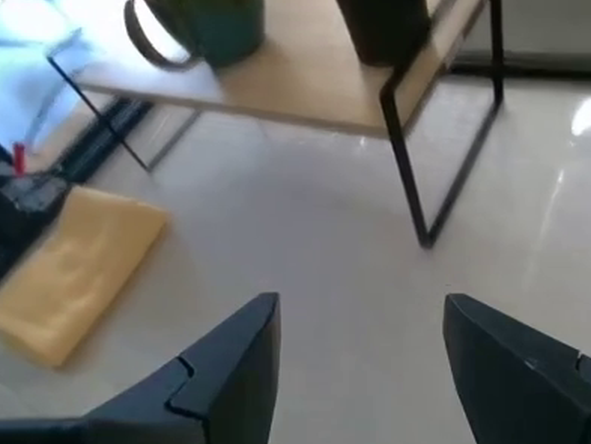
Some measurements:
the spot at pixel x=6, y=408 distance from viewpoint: 50.4 cm.
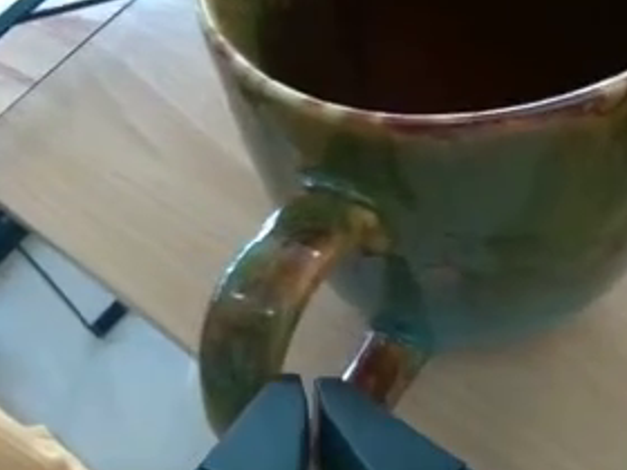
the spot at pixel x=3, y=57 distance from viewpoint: 33.0 cm.
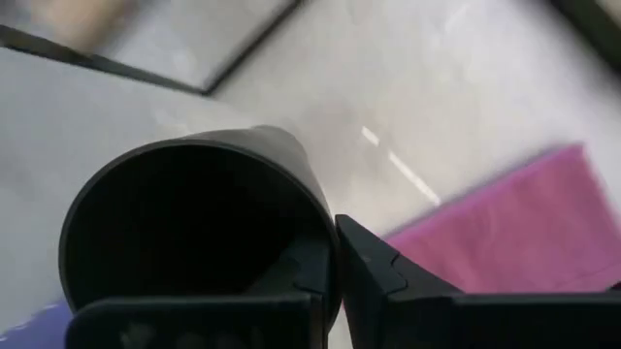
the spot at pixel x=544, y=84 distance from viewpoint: 26.0 cm.
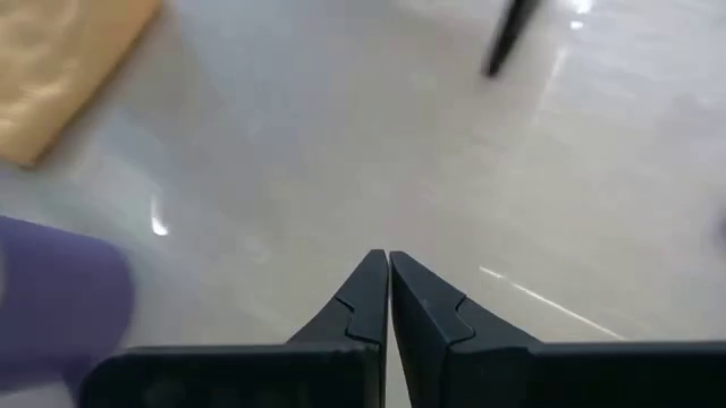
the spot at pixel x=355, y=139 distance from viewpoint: 28.1 cm.
